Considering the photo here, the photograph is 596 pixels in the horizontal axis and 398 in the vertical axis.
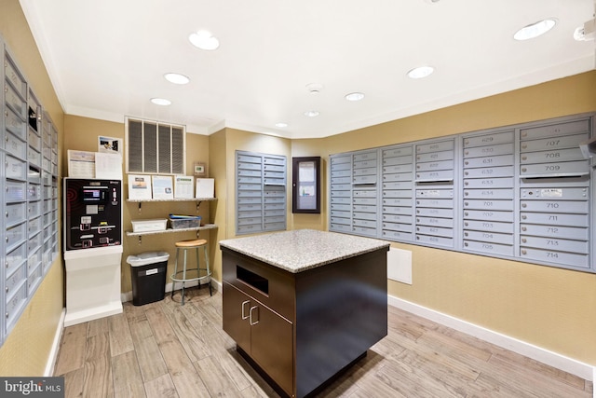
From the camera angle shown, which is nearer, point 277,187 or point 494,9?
point 494,9

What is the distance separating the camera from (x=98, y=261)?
2766 mm

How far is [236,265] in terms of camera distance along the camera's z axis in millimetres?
2004

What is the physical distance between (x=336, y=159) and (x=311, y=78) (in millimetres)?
1691

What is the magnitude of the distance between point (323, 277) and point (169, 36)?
185cm

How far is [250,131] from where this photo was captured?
3.61m

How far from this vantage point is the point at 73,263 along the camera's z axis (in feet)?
8.64

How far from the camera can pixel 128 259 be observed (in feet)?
9.99

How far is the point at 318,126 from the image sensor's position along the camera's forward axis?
3.76 metres

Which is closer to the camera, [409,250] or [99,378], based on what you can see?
[99,378]

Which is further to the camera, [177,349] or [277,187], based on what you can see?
[277,187]

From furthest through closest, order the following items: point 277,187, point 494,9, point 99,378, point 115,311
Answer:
1. point 277,187
2. point 115,311
3. point 99,378
4. point 494,9

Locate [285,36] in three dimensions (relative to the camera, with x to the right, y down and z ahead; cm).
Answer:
(-8, -105, 162)

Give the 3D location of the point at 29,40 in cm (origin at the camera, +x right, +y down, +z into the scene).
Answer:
(-155, -92, 144)

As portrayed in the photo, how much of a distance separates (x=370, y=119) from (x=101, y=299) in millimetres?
3911

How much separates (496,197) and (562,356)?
1.33 m

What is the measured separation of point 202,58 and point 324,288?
1.88m

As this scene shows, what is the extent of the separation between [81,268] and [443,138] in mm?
4129

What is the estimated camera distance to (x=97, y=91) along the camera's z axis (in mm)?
2471

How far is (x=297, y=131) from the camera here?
158 inches

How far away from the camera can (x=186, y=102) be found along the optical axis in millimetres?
2762

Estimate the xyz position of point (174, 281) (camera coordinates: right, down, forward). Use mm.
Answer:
(-1664, 1105, 3361)

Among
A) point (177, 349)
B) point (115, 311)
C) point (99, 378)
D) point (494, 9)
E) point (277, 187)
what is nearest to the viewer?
point (494, 9)
